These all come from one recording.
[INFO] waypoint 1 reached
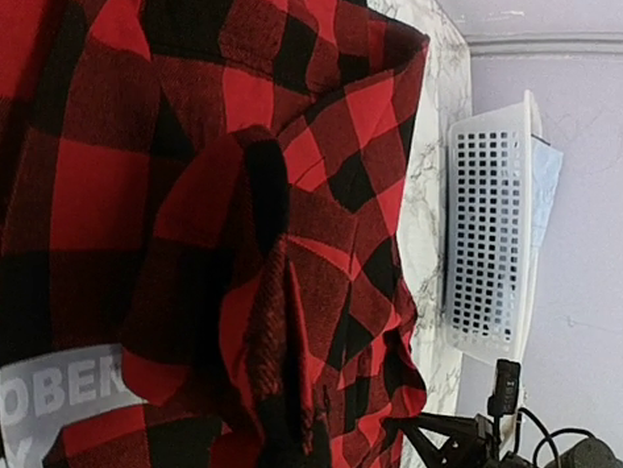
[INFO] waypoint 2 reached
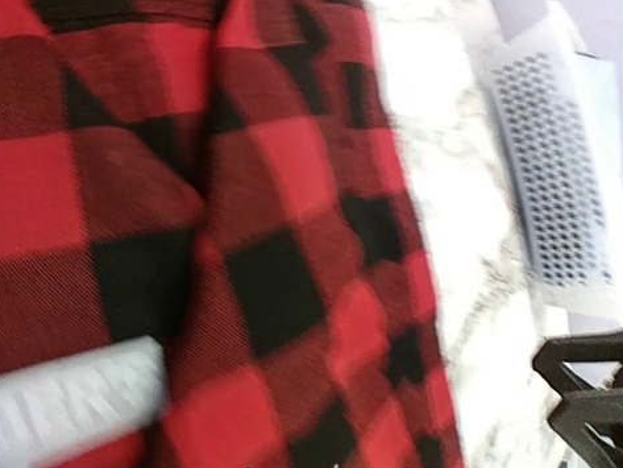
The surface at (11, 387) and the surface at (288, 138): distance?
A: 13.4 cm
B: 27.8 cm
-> A
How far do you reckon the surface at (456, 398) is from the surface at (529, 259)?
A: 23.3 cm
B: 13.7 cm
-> A
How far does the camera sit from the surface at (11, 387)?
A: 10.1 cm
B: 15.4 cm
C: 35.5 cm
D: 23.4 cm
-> A
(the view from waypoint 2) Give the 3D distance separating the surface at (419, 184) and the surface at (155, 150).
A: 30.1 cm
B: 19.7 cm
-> B
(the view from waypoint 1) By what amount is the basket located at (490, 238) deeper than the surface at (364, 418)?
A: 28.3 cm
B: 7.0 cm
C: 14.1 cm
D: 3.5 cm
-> C
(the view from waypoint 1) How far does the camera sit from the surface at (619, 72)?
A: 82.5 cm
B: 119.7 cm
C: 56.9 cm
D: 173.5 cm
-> C
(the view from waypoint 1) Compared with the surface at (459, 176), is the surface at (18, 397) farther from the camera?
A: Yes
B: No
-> B
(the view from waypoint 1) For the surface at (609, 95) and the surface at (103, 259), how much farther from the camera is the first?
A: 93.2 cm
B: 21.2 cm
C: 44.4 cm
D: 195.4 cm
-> C
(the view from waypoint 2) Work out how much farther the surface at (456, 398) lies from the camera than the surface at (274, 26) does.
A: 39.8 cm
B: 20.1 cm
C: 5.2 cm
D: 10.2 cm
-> D
